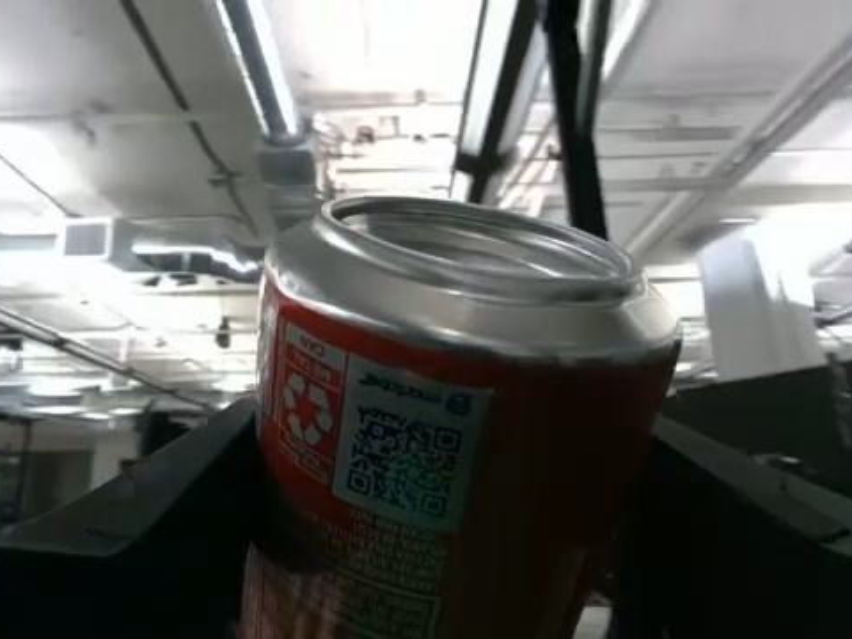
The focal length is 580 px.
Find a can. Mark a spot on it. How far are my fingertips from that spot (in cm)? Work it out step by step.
Where the fingertips would meet: pixel (436, 425), depth ≈ 11.0 cm
Can: pixel (449, 426), depth ≈ 7.1 cm
Forward = object depth - fingertip depth = 7.1 - 11.0 = -3.9 cm
Right of the fingertips ≈ -0.2 cm
Down from the fingertips ≈ -0.7 cm
Straight-line distance = √(forward² + right² + down²) = √((-3.9)² + (-0.2)² + (-0.7)²) = 4.0 cm
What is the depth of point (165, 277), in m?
4.08
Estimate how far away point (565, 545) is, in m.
0.08
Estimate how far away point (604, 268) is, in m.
0.09
